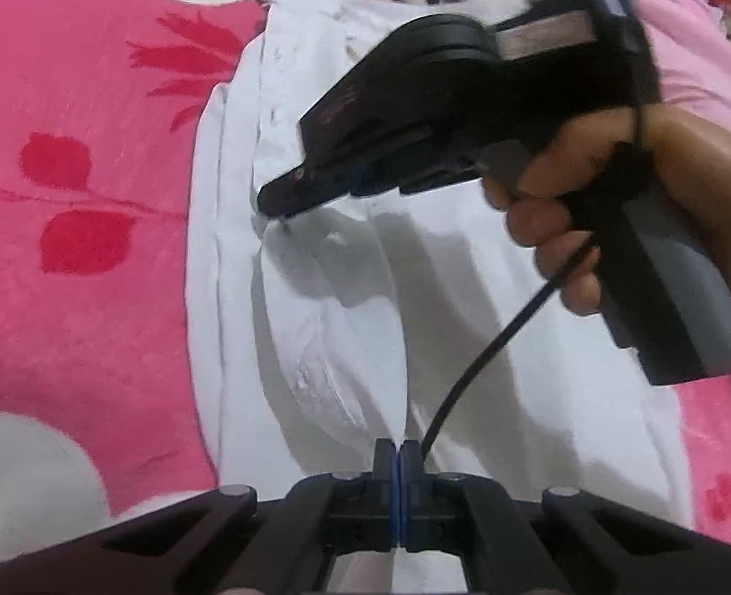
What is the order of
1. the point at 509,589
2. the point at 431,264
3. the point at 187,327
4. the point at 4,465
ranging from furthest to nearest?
the point at 431,264, the point at 187,327, the point at 4,465, the point at 509,589

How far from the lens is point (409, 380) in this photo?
0.271 metres

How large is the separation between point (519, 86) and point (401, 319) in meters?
0.155

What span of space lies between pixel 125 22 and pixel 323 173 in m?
0.237

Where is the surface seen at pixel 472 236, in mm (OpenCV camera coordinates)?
(73, -43, 350)

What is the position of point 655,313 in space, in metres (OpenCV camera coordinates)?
(0.101, 0.004, 0.160)

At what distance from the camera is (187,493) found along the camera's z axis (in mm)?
194

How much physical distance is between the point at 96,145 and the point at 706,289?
0.978 feet

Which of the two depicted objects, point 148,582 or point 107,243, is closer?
point 148,582

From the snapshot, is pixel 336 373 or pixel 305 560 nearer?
pixel 305 560

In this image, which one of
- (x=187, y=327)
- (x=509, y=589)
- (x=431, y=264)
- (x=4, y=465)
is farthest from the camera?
(x=431, y=264)

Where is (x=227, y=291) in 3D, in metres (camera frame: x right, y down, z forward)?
(-0.068, -0.003, 0.248)

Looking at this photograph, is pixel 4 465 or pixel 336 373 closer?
pixel 4 465

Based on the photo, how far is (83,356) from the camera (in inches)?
7.92

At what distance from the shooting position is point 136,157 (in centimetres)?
26.2

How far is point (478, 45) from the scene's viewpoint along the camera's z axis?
0.519 feet

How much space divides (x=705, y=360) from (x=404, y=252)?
0.195m

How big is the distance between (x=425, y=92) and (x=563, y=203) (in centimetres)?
6.5

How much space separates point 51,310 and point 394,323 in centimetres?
17.8

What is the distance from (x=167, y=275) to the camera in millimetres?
239

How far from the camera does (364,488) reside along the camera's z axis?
106 mm

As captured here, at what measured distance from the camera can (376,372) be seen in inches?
10.27

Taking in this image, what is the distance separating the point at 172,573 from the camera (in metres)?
0.062
